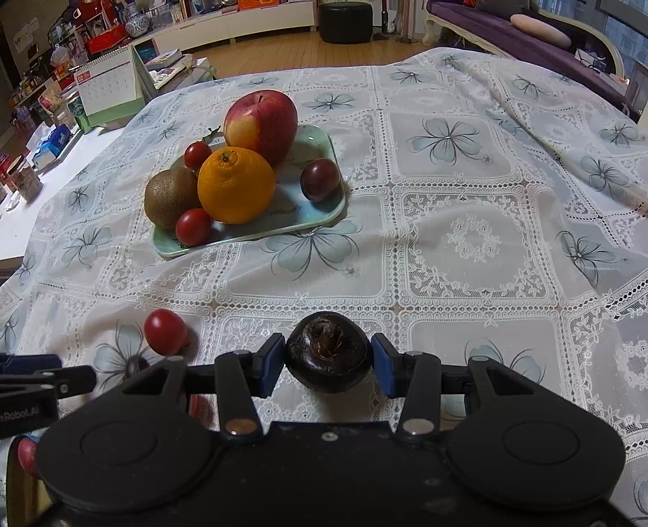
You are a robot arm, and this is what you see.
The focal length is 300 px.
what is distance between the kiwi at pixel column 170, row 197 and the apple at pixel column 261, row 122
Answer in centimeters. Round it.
Around 11 cm.
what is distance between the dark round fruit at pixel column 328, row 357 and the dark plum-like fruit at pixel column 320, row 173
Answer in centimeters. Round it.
Around 17 cm.
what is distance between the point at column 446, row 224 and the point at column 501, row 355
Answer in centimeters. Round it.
Around 12 cm.
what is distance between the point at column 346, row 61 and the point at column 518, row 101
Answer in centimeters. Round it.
Around 155 cm.
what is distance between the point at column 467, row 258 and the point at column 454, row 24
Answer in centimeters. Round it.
Around 187 cm.
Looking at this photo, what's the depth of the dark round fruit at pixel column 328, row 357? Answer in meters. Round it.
Around 0.13 m.
